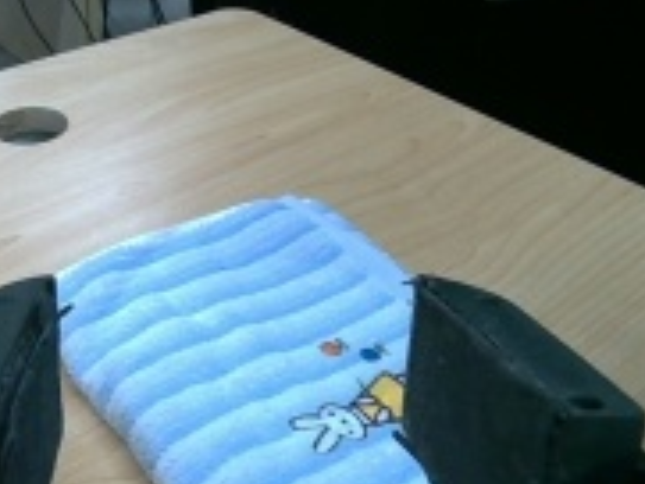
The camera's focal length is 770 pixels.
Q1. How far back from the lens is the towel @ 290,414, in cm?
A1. 28.6 cm

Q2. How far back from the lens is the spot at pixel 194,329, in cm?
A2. 31.2 cm

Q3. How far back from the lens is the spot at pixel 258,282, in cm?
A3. 34.9 cm

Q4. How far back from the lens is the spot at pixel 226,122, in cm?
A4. 49.4 cm

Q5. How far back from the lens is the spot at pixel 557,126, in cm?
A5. 117.5 cm

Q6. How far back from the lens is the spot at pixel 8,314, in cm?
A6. 8.3 cm

